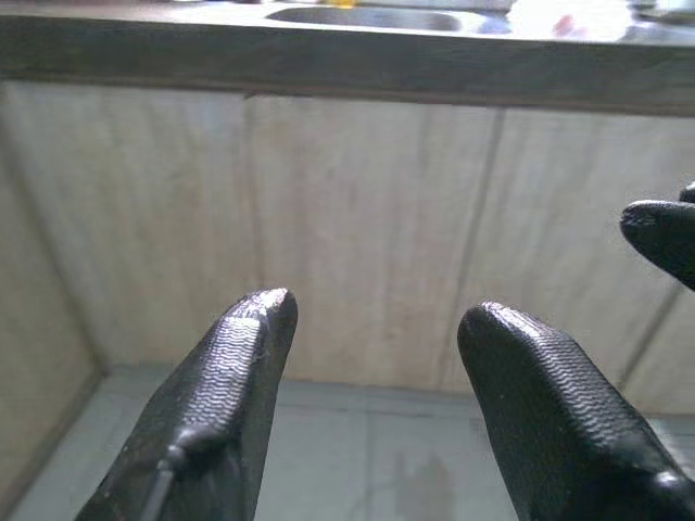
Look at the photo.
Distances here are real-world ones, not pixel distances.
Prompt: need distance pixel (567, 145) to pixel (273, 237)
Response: Best guess: 509 millimetres.

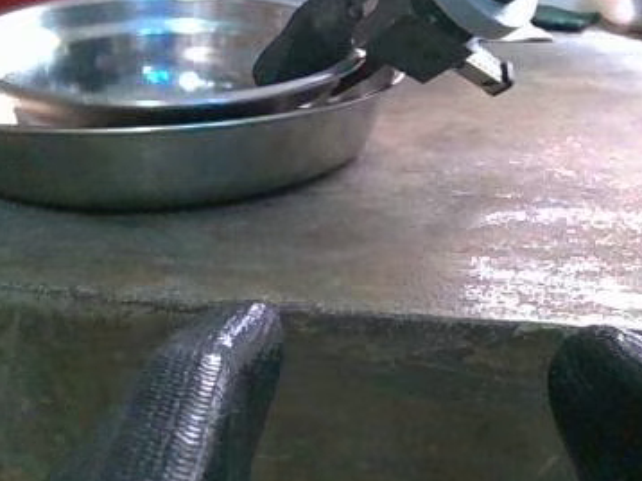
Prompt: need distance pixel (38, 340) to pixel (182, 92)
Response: Best guess: 155 millimetres.

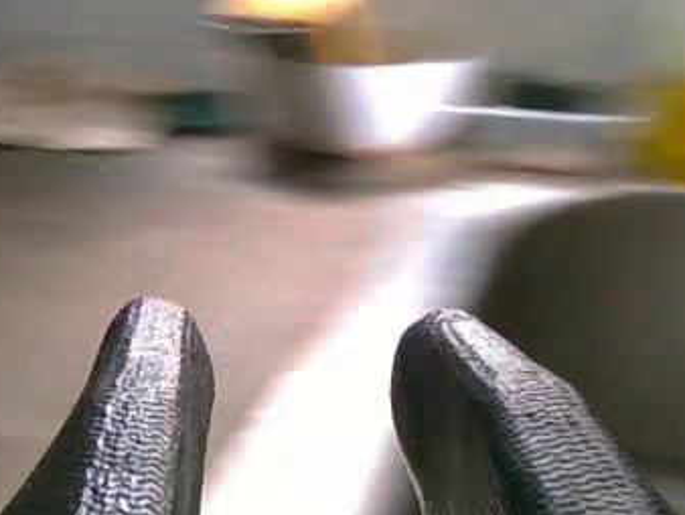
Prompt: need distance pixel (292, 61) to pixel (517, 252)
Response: Best guess: 154 millimetres.

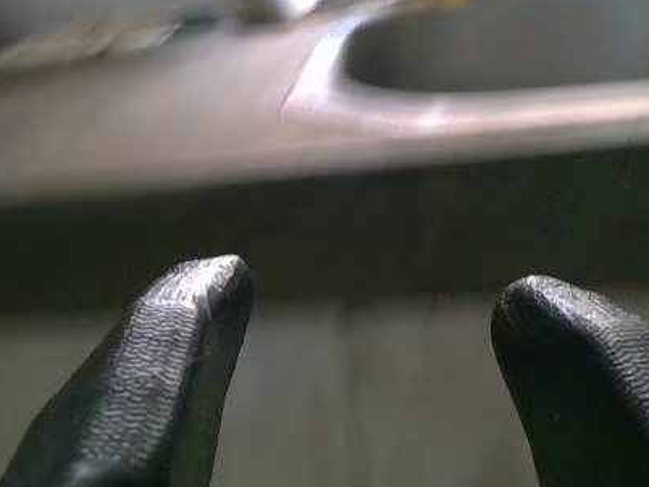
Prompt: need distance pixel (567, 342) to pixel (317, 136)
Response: Best guess: 260 millimetres.

